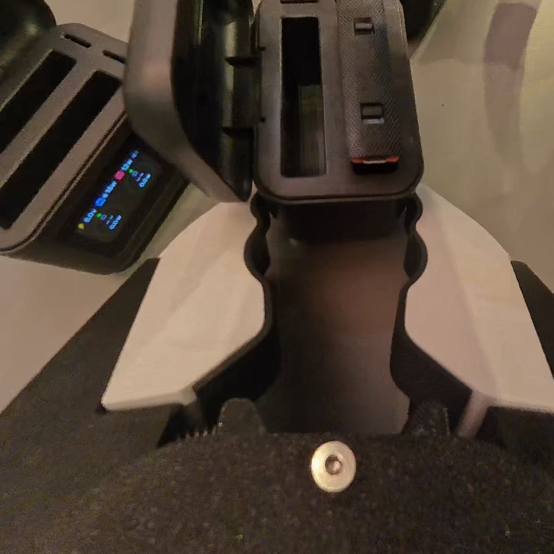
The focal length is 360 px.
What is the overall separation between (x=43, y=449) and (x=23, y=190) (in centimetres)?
9.2

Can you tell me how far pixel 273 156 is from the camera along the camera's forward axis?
0.10m

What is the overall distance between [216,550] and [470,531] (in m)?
0.03

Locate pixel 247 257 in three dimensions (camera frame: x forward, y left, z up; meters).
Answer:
(0.096, 0.007, 0.006)

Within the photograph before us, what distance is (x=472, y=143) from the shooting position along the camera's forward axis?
0.441 feet

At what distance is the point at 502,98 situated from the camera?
133 mm

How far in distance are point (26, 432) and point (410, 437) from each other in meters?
0.06

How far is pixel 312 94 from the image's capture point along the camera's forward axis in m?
0.12

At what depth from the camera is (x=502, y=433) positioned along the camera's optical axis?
0.186 feet

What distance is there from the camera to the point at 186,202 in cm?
16.3

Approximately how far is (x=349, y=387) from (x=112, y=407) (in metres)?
0.09

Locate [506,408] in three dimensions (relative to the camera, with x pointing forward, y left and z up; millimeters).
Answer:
(59, -38, -21)

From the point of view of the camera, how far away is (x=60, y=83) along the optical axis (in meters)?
0.13

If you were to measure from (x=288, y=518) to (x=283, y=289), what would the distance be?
10.0cm

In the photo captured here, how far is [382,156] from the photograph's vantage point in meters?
0.09

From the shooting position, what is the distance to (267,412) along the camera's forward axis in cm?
14.2

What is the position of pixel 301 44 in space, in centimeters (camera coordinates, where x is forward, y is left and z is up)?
(11.3, -0.8, 8.0)

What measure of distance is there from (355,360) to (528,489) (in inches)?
3.52
